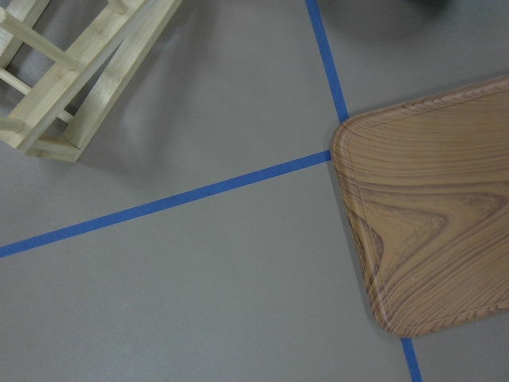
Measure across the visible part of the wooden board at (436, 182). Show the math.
True span ≈ 21.3 cm
Opposite edges: (415, 100), (473, 319)
Span in the image = √((473 − 415)² + (319 − 100)²) = 227 px
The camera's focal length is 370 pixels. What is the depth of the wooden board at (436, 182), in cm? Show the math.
Distance = focal length × true span / span in the image = 370 × 21.3 / 227 = 34.7 cm
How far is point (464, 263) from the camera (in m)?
0.35
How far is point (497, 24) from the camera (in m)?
0.35
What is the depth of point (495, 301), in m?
0.35
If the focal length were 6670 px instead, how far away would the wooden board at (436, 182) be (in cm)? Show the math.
Distance = focal length × true span / span in the image = 6670 × 21.3 / 227 = 625.9 cm
